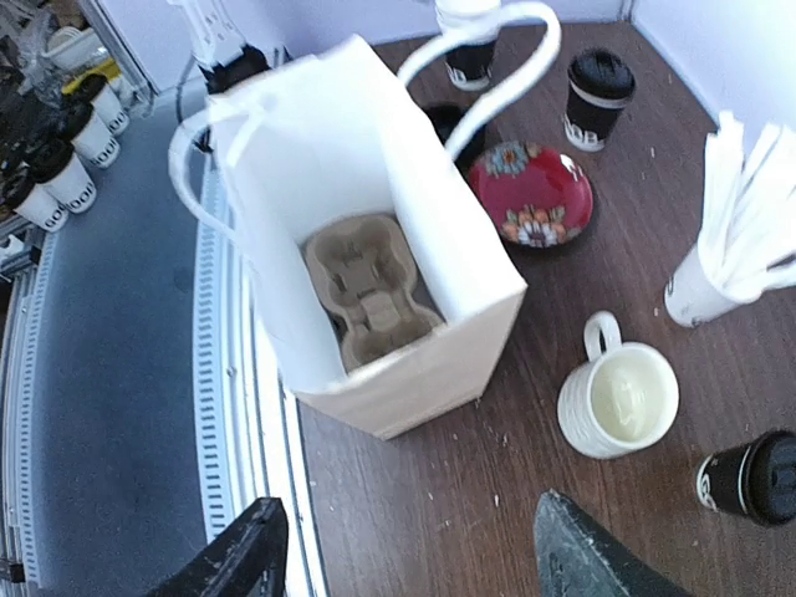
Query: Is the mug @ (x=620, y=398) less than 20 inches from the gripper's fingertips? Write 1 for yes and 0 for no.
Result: 1
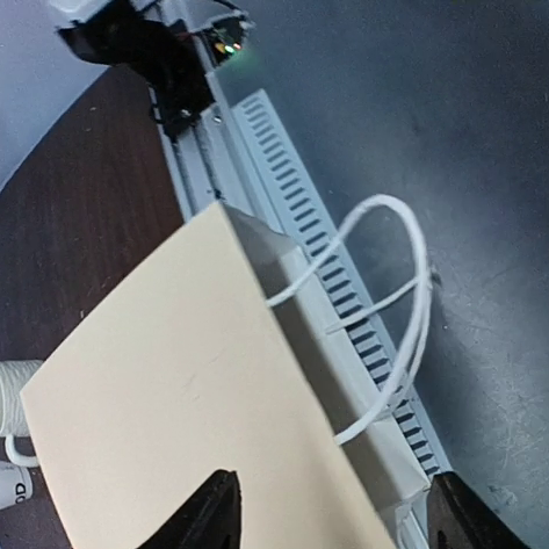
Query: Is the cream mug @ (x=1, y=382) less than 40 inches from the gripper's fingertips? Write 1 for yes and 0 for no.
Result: 1
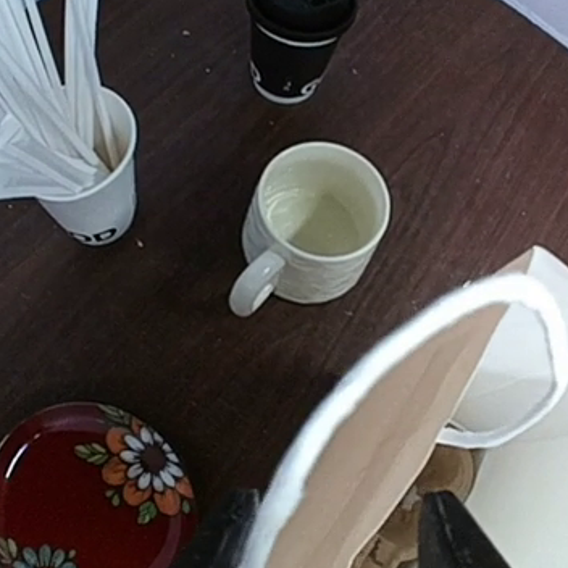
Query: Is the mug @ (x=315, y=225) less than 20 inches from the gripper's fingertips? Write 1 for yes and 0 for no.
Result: 1
